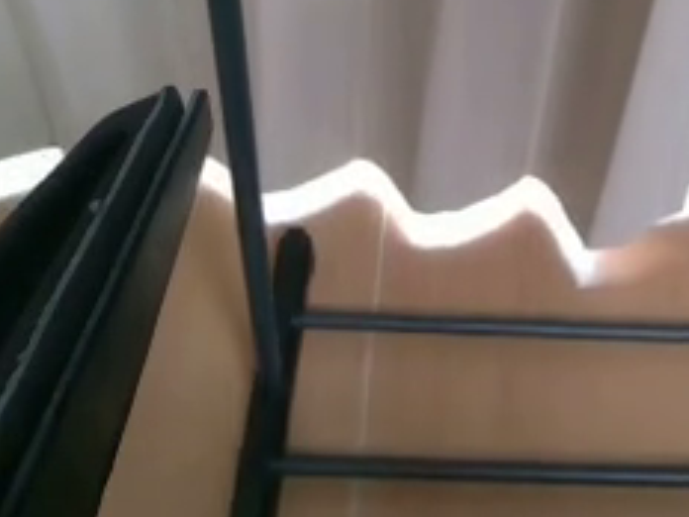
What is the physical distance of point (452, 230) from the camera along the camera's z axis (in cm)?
115.2

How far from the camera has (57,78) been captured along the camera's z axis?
109.1 cm

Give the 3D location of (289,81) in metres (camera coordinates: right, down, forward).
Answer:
(-0.055, -0.192, 1.061)

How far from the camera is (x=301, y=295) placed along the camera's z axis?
1089 mm

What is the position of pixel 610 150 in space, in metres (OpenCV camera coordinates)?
(0.269, -0.109, 0.952)

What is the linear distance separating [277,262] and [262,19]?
269 millimetres

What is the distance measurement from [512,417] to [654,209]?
283 mm

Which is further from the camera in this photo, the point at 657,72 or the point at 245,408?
the point at 245,408

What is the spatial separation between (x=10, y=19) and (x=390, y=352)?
1.736 feet

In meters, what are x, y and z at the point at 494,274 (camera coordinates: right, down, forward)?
(0.174, 0.017, 1.109)

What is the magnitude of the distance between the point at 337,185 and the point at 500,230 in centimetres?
20.4

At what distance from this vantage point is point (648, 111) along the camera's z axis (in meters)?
0.908

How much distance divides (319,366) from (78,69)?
1.340 ft

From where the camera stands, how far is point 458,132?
104.3cm

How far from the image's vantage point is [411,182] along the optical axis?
1.112 m

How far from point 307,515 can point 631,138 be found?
46.8 centimetres

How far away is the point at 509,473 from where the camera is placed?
935mm

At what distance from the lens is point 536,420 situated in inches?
38.57

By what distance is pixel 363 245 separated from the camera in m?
1.149
